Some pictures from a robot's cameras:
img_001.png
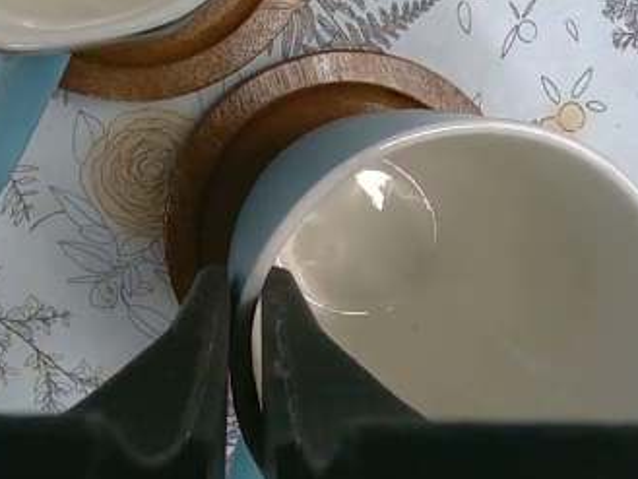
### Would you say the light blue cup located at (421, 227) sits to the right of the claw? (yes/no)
Yes

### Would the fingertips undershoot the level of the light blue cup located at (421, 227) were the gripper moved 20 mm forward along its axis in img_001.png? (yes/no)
Yes

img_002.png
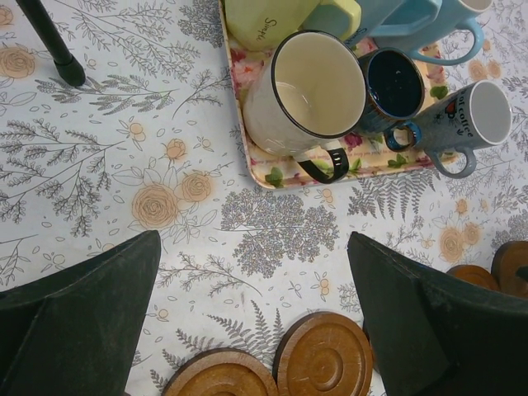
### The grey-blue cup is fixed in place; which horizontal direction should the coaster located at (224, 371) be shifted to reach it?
right

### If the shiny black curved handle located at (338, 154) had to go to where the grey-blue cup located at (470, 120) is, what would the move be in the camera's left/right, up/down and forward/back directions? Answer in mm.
right 143, up 42, forward 50

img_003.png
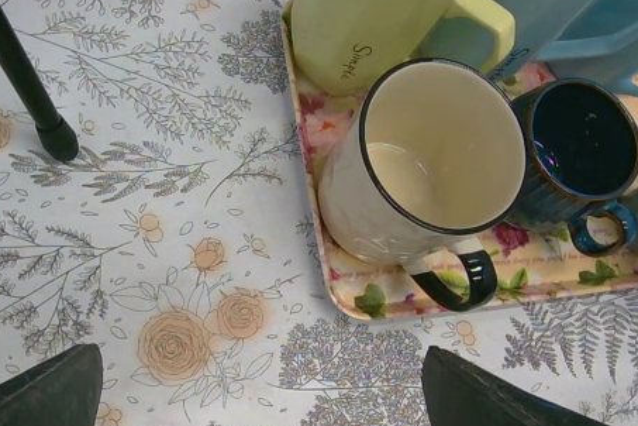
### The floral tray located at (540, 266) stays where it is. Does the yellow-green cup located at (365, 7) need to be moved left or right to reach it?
right

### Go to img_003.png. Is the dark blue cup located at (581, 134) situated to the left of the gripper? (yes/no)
No

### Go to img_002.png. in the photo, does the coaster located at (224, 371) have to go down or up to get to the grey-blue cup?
up

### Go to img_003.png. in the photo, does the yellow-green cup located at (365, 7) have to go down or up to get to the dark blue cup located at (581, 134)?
down

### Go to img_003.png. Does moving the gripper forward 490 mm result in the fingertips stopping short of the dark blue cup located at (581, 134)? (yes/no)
No

